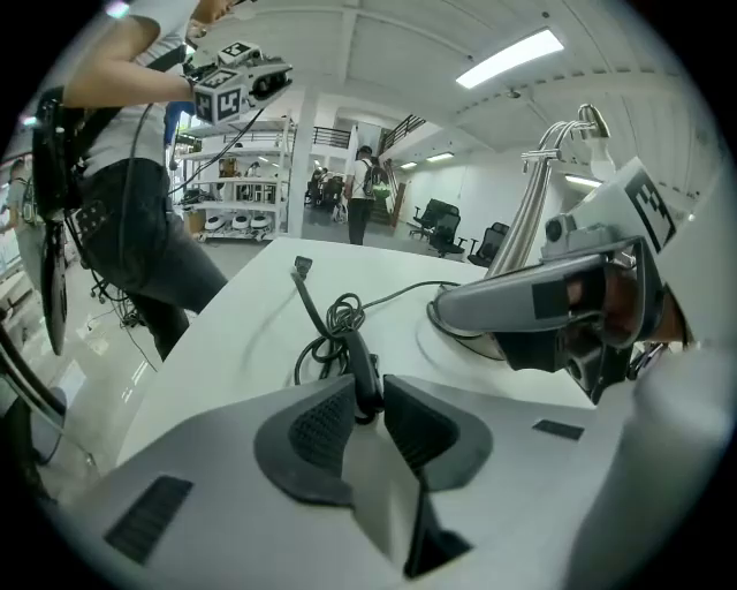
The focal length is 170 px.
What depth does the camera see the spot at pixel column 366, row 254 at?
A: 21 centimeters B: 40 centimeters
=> B: 40 centimeters
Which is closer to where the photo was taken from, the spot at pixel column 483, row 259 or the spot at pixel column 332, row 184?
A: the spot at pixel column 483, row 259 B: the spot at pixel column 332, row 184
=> A: the spot at pixel column 483, row 259
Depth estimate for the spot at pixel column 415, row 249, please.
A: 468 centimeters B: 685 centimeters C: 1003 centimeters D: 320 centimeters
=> D: 320 centimeters
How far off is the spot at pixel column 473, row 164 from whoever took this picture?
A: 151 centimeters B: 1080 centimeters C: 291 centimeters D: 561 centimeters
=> C: 291 centimeters
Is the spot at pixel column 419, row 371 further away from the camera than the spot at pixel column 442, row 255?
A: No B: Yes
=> A: No
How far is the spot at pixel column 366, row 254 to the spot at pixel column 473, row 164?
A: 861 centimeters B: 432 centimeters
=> B: 432 centimeters
